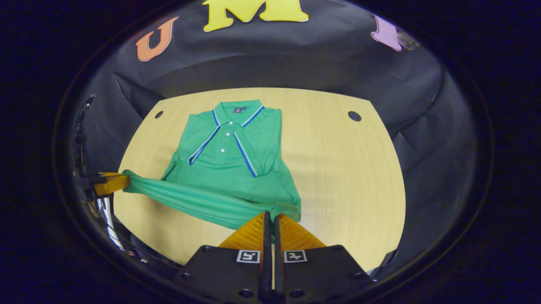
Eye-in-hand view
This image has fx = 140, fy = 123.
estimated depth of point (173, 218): 24.0 cm
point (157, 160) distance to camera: 32.5 cm
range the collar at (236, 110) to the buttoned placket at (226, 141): 14.8 cm
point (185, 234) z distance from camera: 22.3 cm
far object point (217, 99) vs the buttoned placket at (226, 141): point (217, 99)
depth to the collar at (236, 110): 42.7 cm
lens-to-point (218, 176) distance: 30.3 cm
